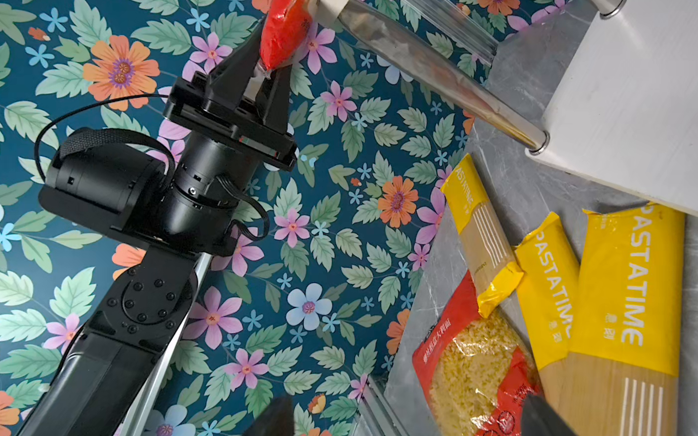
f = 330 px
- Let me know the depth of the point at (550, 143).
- 0.363 m
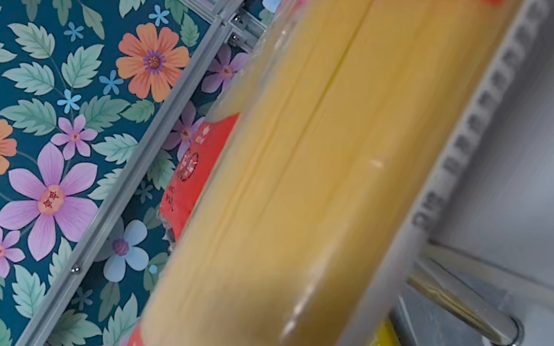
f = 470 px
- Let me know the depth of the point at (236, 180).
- 0.120 m
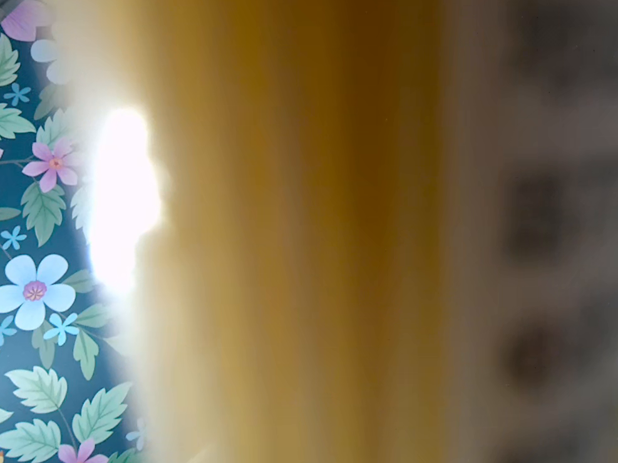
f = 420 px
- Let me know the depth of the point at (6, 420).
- 0.639 m
